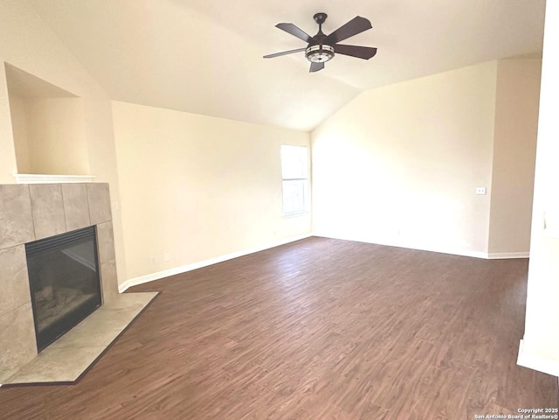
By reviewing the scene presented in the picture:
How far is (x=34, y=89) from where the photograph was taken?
2.82 meters

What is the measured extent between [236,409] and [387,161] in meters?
5.18

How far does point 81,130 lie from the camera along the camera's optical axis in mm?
3186

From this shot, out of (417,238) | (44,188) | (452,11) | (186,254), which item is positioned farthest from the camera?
(417,238)

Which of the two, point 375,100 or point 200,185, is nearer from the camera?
point 200,185

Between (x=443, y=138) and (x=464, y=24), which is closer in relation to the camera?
(x=464, y=24)

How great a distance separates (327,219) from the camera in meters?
6.92

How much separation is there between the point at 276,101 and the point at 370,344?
4189mm

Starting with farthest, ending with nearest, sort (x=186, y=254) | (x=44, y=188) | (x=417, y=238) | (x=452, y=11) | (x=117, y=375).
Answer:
(x=417, y=238) → (x=186, y=254) → (x=452, y=11) → (x=44, y=188) → (x=117, y=375)

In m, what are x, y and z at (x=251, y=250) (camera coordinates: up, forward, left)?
(-0.82, 5.71, 0.57)

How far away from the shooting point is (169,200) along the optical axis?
4.37m

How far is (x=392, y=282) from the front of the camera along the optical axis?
3.90 m

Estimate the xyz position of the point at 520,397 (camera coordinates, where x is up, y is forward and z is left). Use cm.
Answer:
(-120, 182, -154)

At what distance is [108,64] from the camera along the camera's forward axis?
127 inches

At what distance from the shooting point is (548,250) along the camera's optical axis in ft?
6.59

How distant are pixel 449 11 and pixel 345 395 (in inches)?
152

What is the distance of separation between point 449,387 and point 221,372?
161cm

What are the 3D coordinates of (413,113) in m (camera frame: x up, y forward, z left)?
(1.81, 5.34, -2.52)

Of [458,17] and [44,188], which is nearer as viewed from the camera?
[44,188]

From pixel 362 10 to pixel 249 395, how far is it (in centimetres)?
372

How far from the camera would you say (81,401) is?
6.23ft

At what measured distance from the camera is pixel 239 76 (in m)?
4.15

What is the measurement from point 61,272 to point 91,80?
219cm
